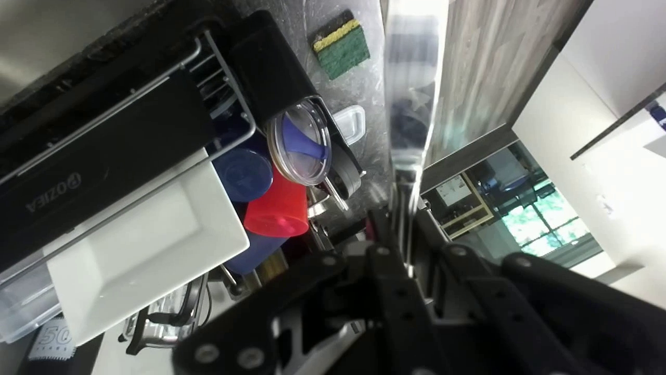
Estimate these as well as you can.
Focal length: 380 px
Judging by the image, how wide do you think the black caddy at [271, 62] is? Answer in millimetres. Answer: Best guess: 57 millimetres.
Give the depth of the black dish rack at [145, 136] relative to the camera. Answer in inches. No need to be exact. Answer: Approximately 14 inches.
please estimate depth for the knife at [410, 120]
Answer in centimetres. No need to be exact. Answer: The depth is 15 centimetres.
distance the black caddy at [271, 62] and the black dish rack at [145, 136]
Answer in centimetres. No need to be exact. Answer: Somewhere around 13 centimetres.
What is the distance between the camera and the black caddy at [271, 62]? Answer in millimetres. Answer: Looks like 348 millimetres.
